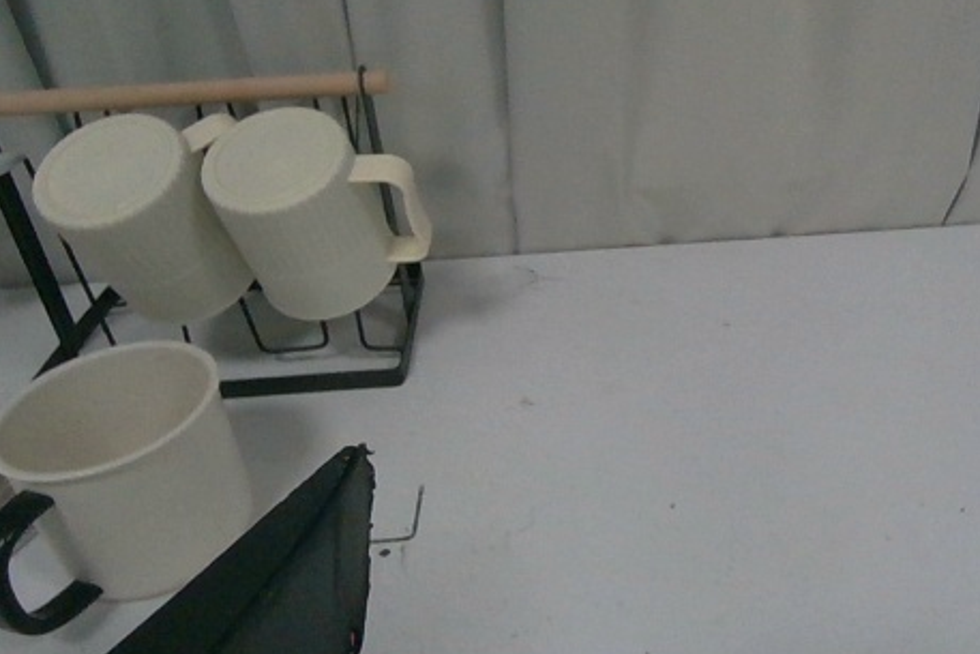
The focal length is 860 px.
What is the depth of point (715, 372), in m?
0.54
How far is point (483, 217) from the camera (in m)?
0.63
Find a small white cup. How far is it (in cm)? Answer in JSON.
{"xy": [294, 196], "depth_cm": 42.5}
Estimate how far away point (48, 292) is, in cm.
53.2
